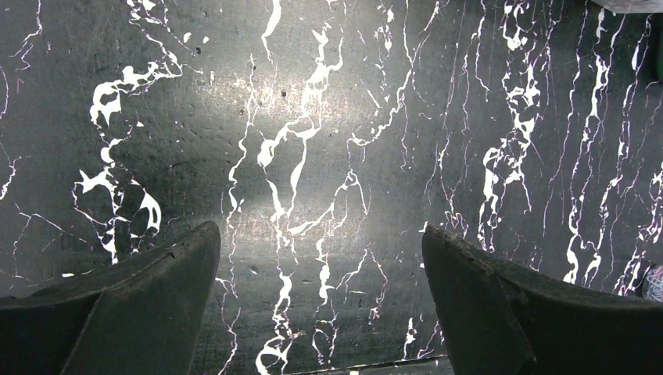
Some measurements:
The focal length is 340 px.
viewer distance to the surface at column 376, row 123:
277 millimeters
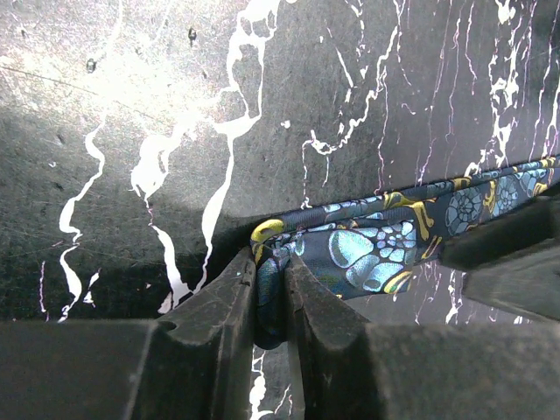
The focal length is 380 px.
viewer distance to the surface at column 82, row 228:
112 millimeters
